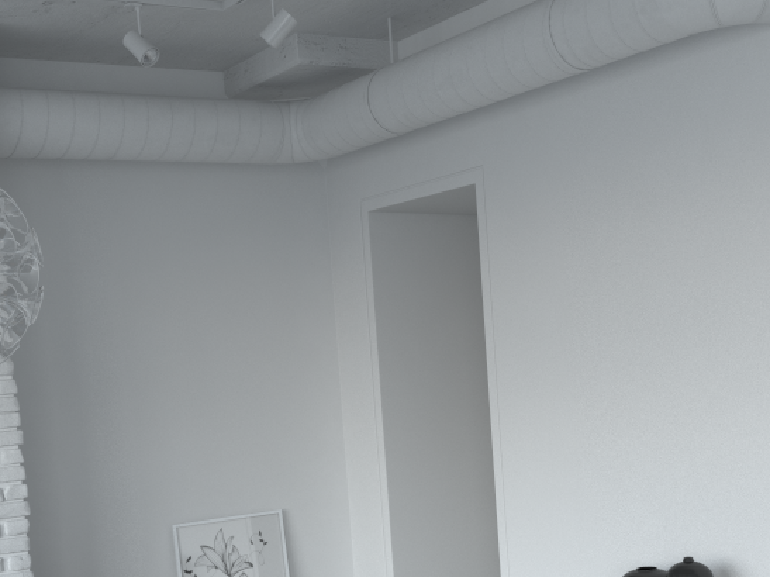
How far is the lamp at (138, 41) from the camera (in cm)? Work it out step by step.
Opposite edges: (135, 4), (157, 61)
Physical span ≈ 24.3 cm
Apparent span = √((157 − 135)² + (61 − 4)²) = 61 px
Focal length ≈ 1250 px
Distance = focal length × physical span ÷ apparent span = 1250 × 24.3 ÷ 61 = 498.0 cm
